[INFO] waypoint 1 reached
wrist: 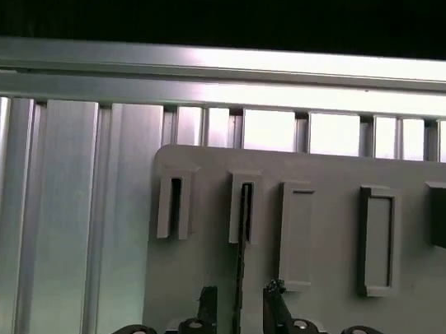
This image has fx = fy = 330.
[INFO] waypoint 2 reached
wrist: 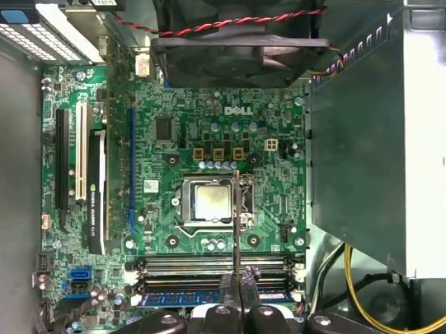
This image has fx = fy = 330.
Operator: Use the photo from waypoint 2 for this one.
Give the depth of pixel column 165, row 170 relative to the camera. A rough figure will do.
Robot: 303 millimeters
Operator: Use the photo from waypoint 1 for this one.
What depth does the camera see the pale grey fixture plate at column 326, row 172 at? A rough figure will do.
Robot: 189 millimeters
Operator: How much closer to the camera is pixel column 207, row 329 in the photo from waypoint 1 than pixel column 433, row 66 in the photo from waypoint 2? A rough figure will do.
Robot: 62 millimeters
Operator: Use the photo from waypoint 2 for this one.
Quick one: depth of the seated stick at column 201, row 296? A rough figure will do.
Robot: 291 millimeters
